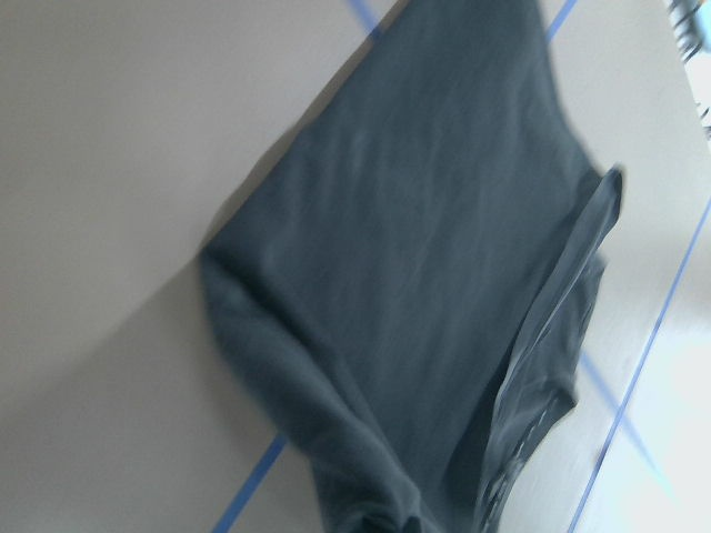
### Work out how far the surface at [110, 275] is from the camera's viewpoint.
~26.1 centimetres

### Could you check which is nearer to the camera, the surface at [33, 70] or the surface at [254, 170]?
The surface at [33, 70]

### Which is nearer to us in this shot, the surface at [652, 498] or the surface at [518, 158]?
The surface at [518, 158]

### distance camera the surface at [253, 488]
~32.0 centimetres

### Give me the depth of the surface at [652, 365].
~64.1 centimetres

